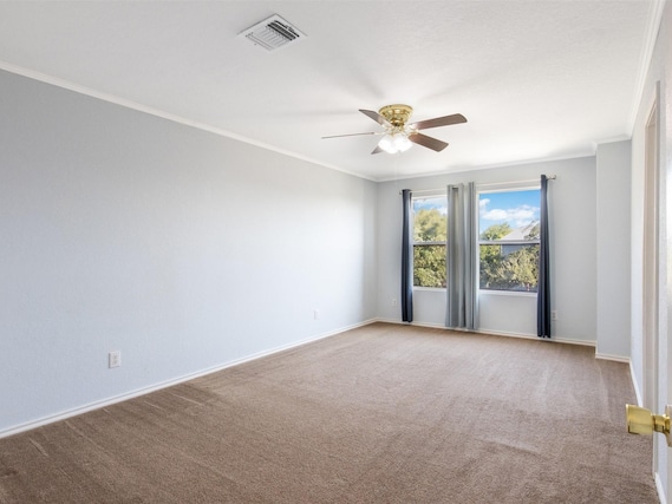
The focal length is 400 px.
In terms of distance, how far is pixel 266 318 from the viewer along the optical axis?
4635 millimetres

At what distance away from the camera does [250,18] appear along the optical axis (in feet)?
7.07

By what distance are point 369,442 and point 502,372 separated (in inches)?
80.7

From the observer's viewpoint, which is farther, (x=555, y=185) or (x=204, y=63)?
(x=555, y=185)

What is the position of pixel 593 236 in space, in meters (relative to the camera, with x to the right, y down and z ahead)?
(3.30, -0.20, 5.04)

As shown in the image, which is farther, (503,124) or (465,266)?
(465,266)

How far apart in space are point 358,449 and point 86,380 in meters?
2.17

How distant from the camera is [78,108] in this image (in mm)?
3035

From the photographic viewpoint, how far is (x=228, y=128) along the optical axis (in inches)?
159

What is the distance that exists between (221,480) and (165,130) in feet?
9.64

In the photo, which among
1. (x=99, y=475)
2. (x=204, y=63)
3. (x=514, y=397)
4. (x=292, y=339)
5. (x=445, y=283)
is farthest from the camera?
(x=445, y=283)

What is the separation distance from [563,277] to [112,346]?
17.3ft

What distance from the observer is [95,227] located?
311cm

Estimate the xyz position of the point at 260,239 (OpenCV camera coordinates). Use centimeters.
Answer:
(-87, -15, 455)

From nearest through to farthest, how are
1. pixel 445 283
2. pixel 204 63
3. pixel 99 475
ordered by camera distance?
pixel 99 475
pixel 204 63
pixel 445 283

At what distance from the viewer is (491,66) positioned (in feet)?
8.76

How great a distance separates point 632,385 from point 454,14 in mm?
3514

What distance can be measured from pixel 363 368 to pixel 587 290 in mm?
3215

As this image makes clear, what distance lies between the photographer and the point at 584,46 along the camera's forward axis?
2418 mm

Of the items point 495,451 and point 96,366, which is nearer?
point 495,451

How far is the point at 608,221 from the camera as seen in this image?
4321mm

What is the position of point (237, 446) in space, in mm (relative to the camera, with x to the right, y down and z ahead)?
(-617, 1228, 2495)

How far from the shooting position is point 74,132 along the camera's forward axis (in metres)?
3.01
